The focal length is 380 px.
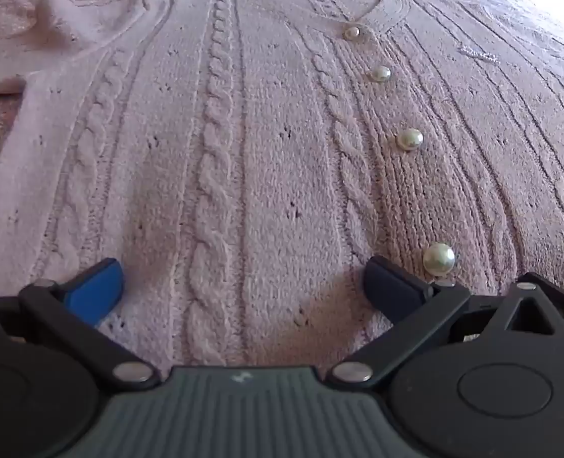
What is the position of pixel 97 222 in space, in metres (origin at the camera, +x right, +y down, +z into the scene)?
(-0.079, -0.001, 0.149)

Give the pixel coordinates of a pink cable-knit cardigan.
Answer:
(238, 124)

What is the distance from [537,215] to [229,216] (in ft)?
0.53

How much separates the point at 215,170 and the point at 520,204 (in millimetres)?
161

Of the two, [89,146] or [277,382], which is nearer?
[277,382]

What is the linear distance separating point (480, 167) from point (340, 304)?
0.372ft

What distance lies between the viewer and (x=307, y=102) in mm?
209

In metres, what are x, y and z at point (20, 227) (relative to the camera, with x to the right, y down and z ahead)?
(-0.118, 0.004, 0.141)

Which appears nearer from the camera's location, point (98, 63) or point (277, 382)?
point (277, 382)

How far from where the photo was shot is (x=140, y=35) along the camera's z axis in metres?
0.26

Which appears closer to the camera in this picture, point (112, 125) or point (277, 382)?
point (277, 382)

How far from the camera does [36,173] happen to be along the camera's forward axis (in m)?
0.16

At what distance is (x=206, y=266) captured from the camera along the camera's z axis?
0.473ft

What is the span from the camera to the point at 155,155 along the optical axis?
177 mm

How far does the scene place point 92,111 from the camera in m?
0.19

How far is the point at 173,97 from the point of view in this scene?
0.684 feet

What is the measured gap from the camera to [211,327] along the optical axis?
12.8 cm

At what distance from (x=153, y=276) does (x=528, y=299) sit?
12.9cm
